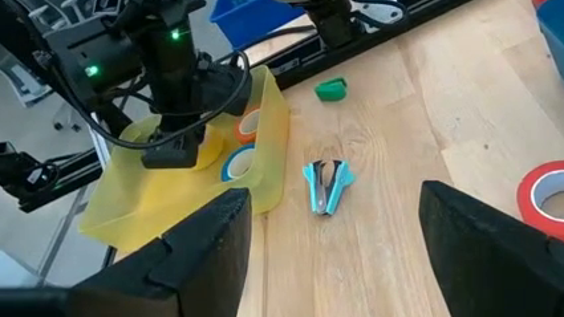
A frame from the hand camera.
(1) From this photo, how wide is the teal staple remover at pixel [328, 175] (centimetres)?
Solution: 4 centimetres.
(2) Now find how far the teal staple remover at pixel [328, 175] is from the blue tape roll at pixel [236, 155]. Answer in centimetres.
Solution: 12 centimetres.
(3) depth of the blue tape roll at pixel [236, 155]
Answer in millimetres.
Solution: 508 millimetres.
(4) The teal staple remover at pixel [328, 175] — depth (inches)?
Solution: 18 inches.
